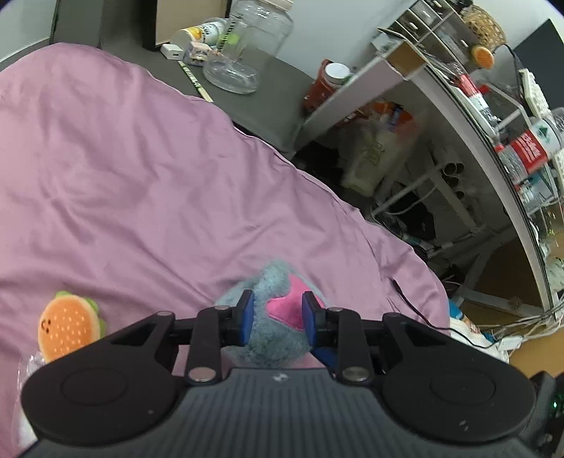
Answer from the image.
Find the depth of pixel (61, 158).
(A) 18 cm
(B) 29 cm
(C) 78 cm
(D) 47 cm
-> (A) 18 cm
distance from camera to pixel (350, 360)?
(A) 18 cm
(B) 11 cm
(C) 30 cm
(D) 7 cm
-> (D) 7 cm
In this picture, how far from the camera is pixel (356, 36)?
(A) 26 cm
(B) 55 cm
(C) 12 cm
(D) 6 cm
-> (B) 55 cm
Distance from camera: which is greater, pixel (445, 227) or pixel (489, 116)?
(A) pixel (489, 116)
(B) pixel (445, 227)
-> (B) pixel (445, 227)
